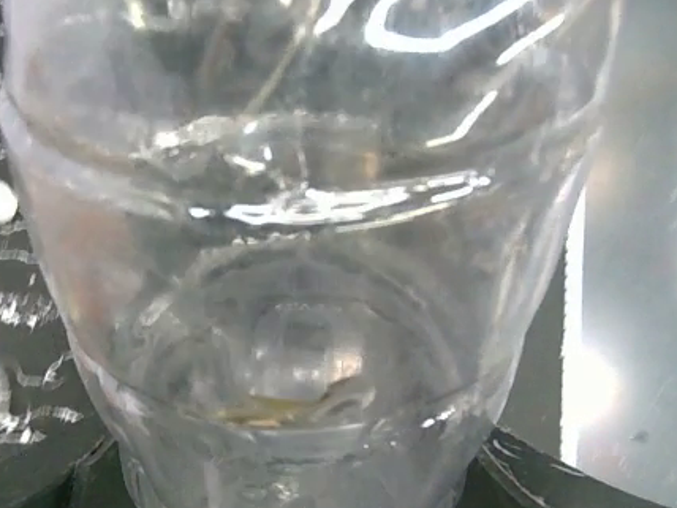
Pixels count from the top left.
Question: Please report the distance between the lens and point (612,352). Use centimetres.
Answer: I'd estimate 48.7 centimeters.

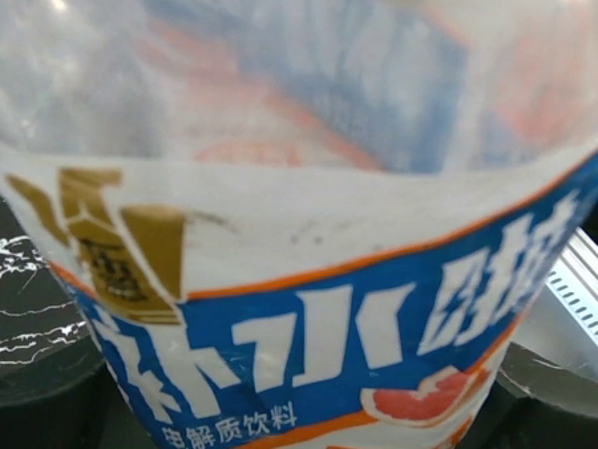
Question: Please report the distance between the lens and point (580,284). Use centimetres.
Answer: I'd estimate 66.0 centimeters.

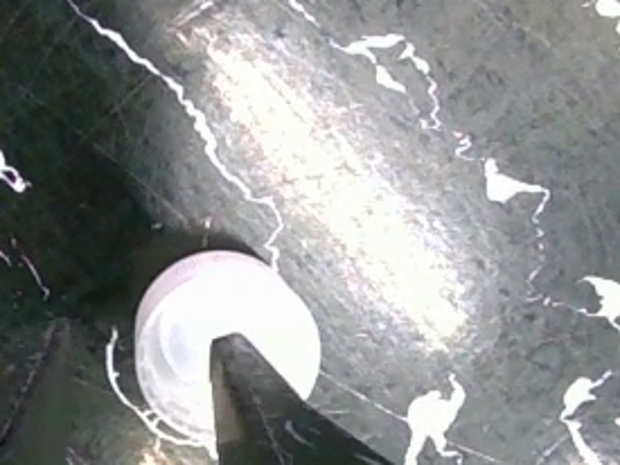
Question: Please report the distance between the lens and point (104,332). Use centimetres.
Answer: I'd estimate 15.6 centimeters.

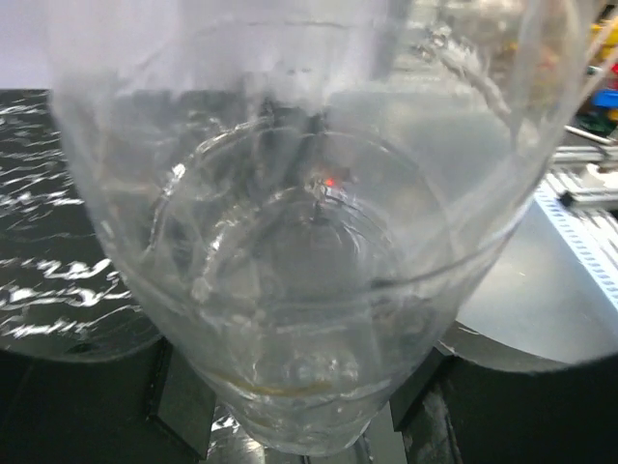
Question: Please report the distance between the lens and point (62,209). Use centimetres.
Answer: I'd estimate 50.9 centimeters.

